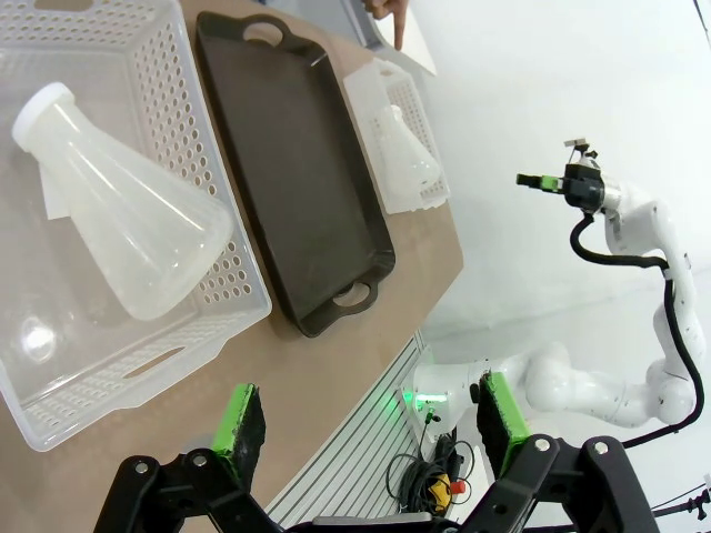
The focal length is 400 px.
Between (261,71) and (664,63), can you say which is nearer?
(261,71)

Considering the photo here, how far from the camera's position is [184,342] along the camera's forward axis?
27.2cm

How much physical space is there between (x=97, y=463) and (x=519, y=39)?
1696 mm

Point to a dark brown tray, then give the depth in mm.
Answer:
(294, 167), 506 mm

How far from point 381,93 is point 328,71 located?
10.7cm

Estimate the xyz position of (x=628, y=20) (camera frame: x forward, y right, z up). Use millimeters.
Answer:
(1058, 1042, 961)

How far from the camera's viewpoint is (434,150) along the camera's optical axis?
2.757 feet

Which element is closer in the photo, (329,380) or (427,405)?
(329,380)

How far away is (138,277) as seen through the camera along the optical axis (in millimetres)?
230

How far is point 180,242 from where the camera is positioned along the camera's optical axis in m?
0.237

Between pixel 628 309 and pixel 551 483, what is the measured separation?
5.746ft

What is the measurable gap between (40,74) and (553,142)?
5.203ft

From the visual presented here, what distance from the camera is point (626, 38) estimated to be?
1.094 metres

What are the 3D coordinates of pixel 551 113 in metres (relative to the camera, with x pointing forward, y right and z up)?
(1.346, 0.758, 0.611)

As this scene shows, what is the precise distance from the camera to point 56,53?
0.231m

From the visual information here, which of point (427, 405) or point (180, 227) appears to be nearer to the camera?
point (180, 227)

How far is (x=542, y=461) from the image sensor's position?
0.087 m

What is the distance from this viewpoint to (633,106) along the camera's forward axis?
118.6 cm
